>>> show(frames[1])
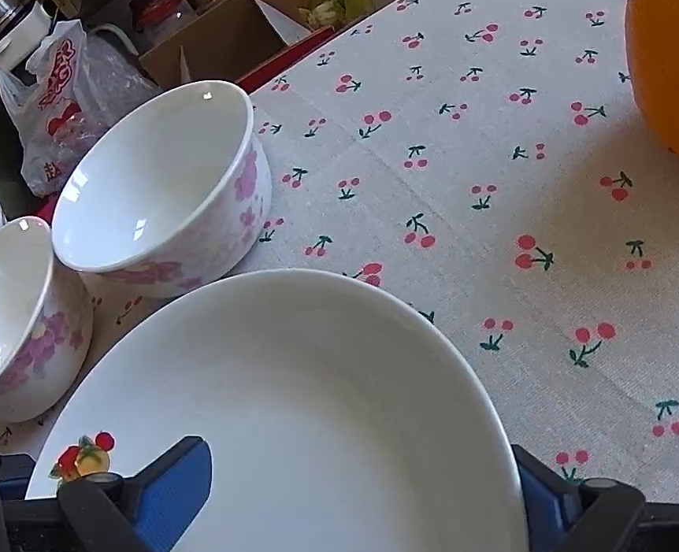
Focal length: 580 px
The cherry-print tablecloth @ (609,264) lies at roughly 19 cm from the camera.
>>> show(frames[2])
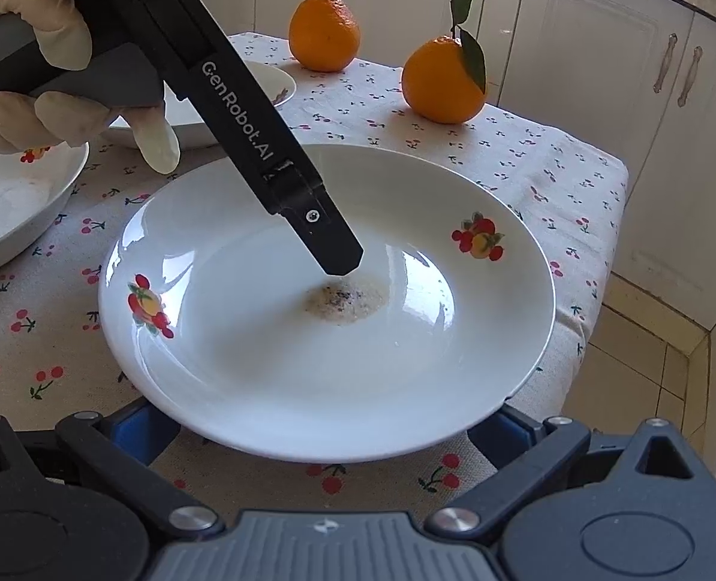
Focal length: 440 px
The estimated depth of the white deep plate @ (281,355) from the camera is 16 cm.
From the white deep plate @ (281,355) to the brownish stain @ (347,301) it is 4 cm.
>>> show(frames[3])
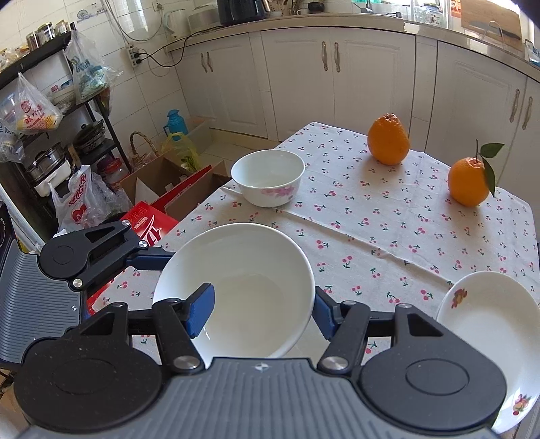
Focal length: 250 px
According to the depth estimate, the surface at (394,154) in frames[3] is 39 cm from the camera.
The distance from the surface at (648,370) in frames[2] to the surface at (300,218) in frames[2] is 109 cm.
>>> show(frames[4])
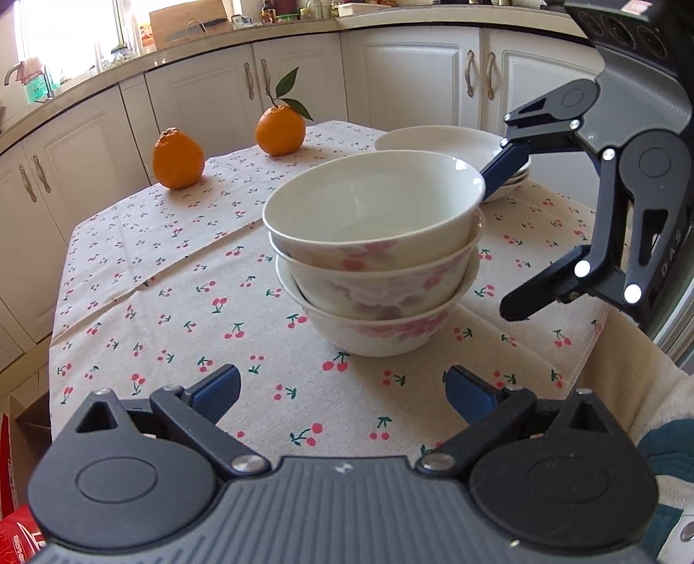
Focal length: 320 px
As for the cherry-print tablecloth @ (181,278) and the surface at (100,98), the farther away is the surface at (100,98).
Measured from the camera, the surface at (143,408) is 8 cm away.
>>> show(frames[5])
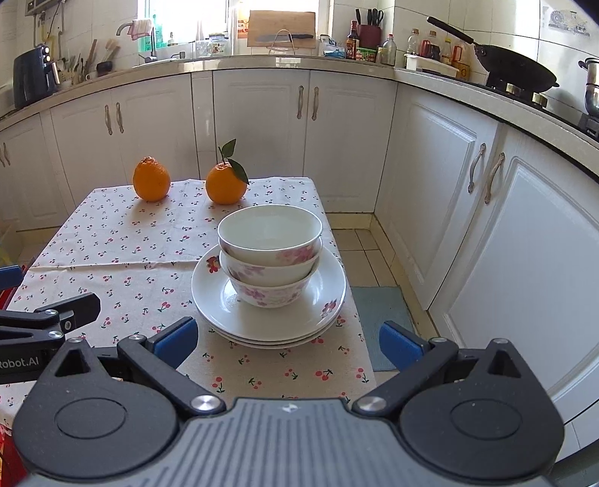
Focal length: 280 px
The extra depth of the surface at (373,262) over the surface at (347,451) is 124 cm.
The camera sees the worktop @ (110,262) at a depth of 39 cm.
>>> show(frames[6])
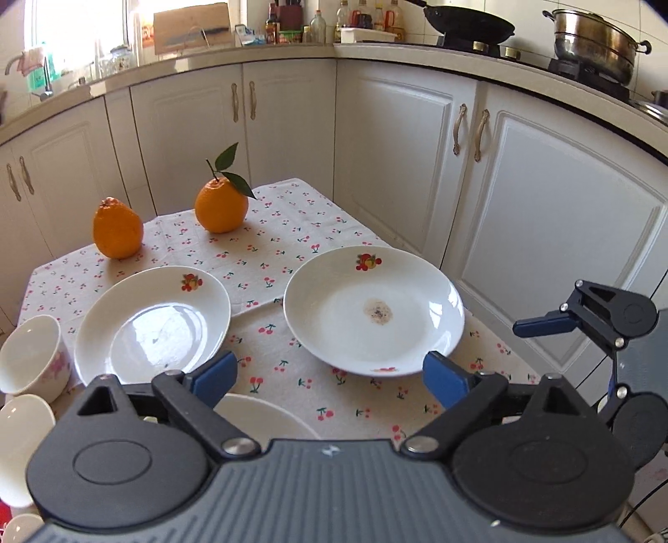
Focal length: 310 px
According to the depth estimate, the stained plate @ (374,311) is 33 cm from the camera.
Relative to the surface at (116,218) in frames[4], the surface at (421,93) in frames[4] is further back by 50 cm.
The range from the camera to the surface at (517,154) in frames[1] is 24 cm.
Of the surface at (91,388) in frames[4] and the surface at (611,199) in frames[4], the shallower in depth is the surface at (611,199) in frames[4].
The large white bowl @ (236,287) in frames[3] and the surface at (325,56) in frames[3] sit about 113 cm from each other.
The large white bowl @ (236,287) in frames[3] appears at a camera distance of 18 cm.
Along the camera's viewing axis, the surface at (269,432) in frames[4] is 16 cm out.
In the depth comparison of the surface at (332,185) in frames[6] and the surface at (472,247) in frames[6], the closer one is the surface at (472,247) in frames[6].
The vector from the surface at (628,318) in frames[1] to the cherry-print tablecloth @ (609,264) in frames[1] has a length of 2 cm.
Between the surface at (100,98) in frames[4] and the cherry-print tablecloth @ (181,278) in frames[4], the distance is 92 cm.
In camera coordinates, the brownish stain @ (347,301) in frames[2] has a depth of 18 cm.
